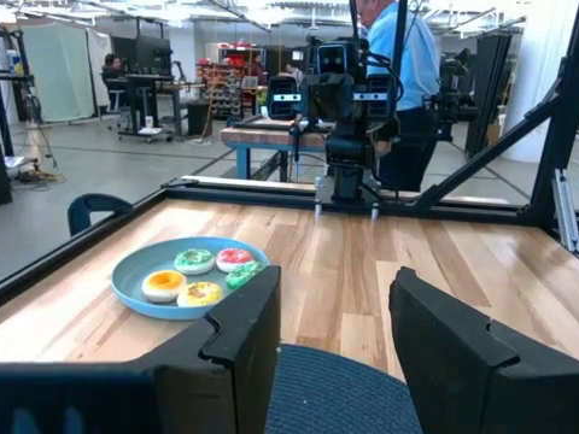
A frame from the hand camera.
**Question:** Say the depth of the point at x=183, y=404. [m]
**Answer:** ~0.037 metres

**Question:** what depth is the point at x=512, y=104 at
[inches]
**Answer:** ~169.9 inches

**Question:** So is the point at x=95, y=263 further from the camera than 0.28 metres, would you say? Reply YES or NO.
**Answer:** YES

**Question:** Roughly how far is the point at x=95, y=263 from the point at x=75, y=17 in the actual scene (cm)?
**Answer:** ~559.8 centimetres

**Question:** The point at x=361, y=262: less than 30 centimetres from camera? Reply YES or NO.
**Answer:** NO

